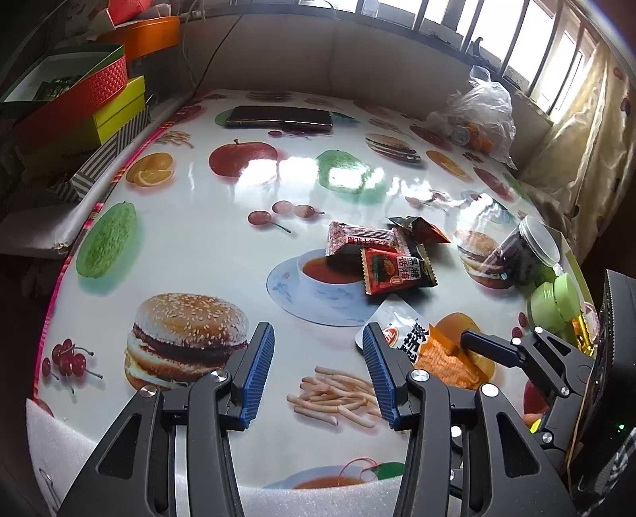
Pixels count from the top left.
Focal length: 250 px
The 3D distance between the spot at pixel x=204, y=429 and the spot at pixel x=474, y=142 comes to 59 centimeters.
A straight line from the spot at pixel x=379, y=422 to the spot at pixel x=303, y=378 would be 6 centimeters long.
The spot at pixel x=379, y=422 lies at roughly 12 centimeters from the camera.
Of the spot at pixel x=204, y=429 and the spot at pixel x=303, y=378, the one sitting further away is the spot at pixel x=303, y=378.
